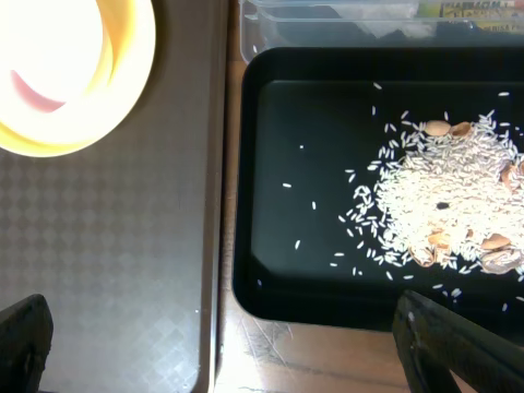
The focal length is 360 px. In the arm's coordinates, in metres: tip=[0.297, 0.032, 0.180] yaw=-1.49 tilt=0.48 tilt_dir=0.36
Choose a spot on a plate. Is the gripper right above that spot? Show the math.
Plate: pixel (93, 115)
Spot straight below the gripper: (249, 247)
Offset right in the image ≈ -0.130 m
Offset up in the image ≈ 0.109 m
Image right, in the arm's axes = (cos(yaw), sin(yaw)) = (cos(-1.49), sin(-1.49)) = (0.081, -0.997)
Image up, in the arm's axes = (-sin(yaw), cos(yaw)) = (0.997, 0.081)
Move = offset right × image right + offset up × image up = -0.130 × (0.081, -0.997) + 0.109 × (0.997, 0.081) = (0.098, 0.138) m
Goal = tip + move = (0.297, 0.032) + (0.098, 0.138) = (0.395, 0.170) m
Length of the move = √(0.098² + 0.138²) = 0.169 m
Lined up (within 0.02 m)? 0.169 ≥ 0.02, so no
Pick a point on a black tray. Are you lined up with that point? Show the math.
Black tray: pixel (311, 94)
Spot straight below the gripper: (249, 247)
Offset right in the image ≈ 0.048 m
Offset up in the image ≈ 0.121 m
Image right, in the arm's axes = (cos(yaw), sin(yaw)) = (cos(-1.49), sin(-1.49)) = (0.081, -0.997)
Image up, in the arm's axes = (-sin(yaw), cos(yaw)) = (0.997, 0.081)
Move = offset right × image right + offset up × image up = 0.048 × (0.081, -0.997) + 0.121 × (0.997, 0.081) = (0.125, -0.038) m
Goal = tip + move = (0.297, 0.032) + (0.125, -0.038) = (0.422, -0.006) m
Length of the move = √(0.125² + (-0.038)²) = 0.131 m
Lined up (within 0.02 m)? 0.131 ≥ 0.02, so no
